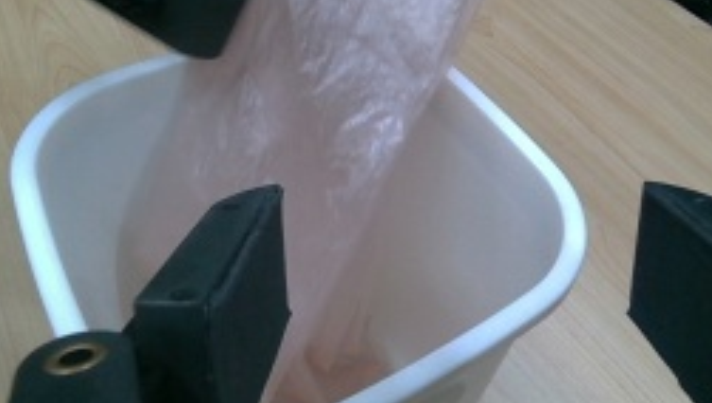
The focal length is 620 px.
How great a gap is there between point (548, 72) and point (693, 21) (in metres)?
0.164

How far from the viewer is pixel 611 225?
1.159 ft

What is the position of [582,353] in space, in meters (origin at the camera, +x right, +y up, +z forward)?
(0.113, -0.076, 0.302)

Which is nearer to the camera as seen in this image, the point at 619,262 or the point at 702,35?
the point at 619,262

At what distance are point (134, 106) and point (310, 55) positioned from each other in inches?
2.18

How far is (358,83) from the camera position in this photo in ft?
0.590

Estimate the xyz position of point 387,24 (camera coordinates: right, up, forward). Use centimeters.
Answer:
(0.9, 5.1, 17.7)

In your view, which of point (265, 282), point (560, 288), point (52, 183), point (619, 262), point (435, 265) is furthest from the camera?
point (619, 262)

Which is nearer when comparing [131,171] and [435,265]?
[131,171]

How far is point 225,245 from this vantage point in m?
0.079

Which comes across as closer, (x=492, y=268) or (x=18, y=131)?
(x=492, y=268)

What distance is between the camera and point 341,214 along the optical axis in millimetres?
186

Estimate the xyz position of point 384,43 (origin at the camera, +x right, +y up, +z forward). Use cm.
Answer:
(0.8, 4.6, 17.8)

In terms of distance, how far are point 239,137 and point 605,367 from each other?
21.7 cm

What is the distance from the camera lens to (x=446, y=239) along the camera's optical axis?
0.221 m

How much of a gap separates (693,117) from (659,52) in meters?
0.075

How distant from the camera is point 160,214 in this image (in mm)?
201

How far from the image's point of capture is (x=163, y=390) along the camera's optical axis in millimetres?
69

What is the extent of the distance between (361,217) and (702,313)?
116mm

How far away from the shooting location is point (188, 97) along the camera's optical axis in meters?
0.192

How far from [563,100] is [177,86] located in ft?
1.002

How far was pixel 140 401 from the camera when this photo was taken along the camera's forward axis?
0.195ft

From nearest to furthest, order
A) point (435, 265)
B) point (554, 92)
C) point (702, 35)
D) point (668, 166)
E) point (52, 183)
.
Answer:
point (52, 183), point (435, 265), point (668, 166), point (554, 92), point (702, 35)
